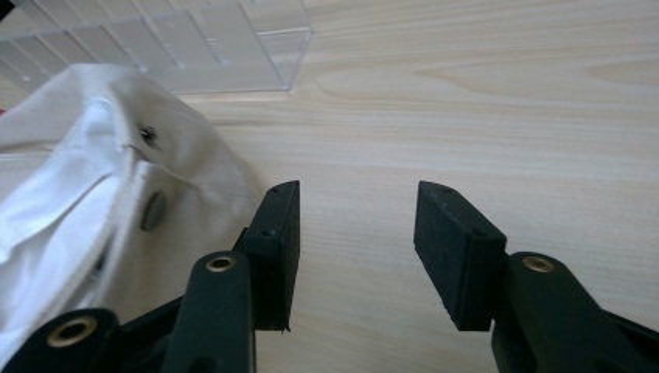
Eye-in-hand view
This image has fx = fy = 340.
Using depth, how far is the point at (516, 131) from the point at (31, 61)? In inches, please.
Roughly 14.6 inches in a straight line.
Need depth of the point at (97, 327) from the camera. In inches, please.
The point at (97, 327) sits about 2.2 inches away.
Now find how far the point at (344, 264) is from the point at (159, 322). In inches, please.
About 4.3 inches.
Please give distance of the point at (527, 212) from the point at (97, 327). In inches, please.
About 6.3 inches.
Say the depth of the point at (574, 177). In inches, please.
That's 6.0 inches.
